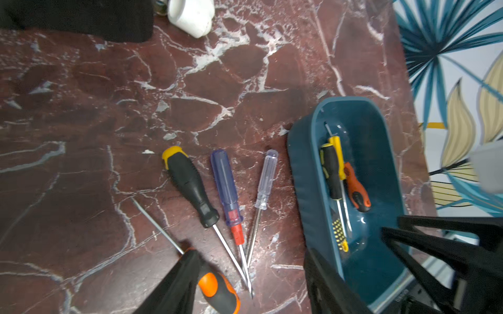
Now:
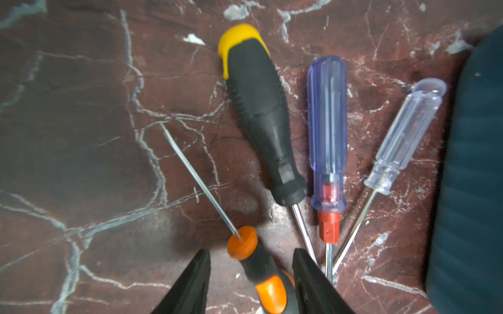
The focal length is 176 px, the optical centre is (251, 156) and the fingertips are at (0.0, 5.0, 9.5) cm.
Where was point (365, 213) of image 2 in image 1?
[258, 222]
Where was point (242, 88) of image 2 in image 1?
[176, 173]
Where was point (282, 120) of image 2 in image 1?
[199, 183]
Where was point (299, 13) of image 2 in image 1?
[202, 131]
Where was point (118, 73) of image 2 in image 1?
[105, 175]
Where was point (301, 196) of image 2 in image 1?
[215, 219]
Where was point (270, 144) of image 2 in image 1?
[194, 196]
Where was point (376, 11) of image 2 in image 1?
[239, 124]
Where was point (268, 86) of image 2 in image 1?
[189, 170]
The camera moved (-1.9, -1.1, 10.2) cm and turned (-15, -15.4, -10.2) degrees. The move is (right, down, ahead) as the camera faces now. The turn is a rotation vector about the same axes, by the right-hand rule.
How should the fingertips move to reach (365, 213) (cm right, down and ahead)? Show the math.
Match in image 1: (258, 222)
Lens distortion: small
Corrected for the turn = (258, 222) rotated by (15, 15.4, 10.2) degrees = (297, 179)
Disparity in x = 297 − 365 = -68 px
Pixels from centre = 297 − 251 = 46 px
Depth = (focal length × move right − pixels from centre × move ahead) ÷ disparity = (176 × (-1.9) − 46 × 10.2) ÷ (-68) = (-334.4 − 469.2) ÷ (-68) = -803.6 ÷ (-68) = 11.8 cm
Right of the camera ≈ 7.7 cm
Down from the camera ≈ 3.6 cm
Offset = (right, down, depth) − fingertips = (7.7, 3.6, 11.8) − (0.0, 5.0, 9.5) = (7.7, -1.4, 2.3) cm
Between the fingers? no
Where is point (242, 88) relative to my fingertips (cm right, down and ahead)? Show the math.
Match in image 1: (176, 173)
Lens distortion: small, but non-square pixels can throw off triangulation
Depth ≈ 7.8 cm
Right of the camera ≈ -0.4 cm
Down from the camera ≈ -2.8 cm
Offset = (right, down, depth) − fingertips = (-0.4, -2.8, 7.8) − (0.0, 5.0, 9.5) = (-0.4, -7.8, -1.7) cm
Between the fingers? no
